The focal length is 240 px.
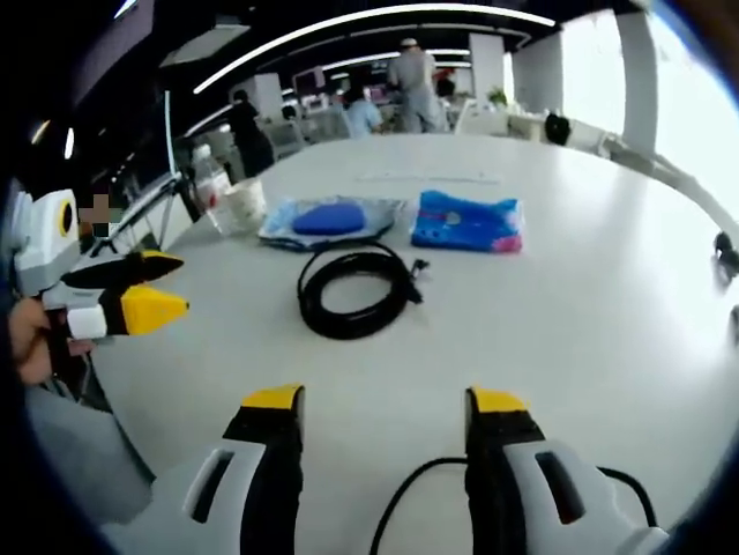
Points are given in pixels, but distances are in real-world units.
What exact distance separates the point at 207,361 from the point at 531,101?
5920 millimetres

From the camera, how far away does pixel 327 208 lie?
0.355 metres

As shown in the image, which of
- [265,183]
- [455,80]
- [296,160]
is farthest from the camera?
[455,80]

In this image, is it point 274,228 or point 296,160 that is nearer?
point 274,228

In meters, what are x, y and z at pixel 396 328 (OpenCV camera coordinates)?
(0.013, 0.039, 0.201)

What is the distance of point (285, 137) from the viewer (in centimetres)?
234.7

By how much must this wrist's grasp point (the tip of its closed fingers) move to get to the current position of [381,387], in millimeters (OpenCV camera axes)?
(-11, 21, 37)

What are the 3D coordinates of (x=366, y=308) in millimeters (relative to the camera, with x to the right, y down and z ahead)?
(-12, 22, 208)

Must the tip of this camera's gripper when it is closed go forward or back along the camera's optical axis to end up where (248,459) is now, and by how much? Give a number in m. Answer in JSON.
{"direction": "back", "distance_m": 0.076}

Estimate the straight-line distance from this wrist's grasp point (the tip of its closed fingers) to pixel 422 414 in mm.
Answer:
41

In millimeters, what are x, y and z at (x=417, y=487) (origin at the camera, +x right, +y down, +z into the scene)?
(22, 124, 108)

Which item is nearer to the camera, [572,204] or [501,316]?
[501,316]

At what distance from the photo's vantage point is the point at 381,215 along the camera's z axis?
12.67 inches

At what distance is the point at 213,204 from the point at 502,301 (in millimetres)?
460

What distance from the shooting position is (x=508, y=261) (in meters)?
0.242

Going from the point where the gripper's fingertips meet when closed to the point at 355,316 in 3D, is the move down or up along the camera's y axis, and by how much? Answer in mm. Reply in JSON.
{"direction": "up", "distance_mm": 27}

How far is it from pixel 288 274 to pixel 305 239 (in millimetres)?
58

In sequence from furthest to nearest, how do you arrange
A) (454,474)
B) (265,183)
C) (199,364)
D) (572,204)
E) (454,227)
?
(265,183) → (572,204) → (454,227) → (199,364) → (454,474)

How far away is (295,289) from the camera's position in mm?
255

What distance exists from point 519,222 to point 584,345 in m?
0.160

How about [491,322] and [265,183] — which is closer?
[491,322]

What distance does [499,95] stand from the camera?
2.338 meters

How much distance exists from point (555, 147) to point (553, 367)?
3.220ft

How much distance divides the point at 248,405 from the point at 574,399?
207 mm

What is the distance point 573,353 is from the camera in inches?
5.95

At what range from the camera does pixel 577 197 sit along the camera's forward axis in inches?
13.78

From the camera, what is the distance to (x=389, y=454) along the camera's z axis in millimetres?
127
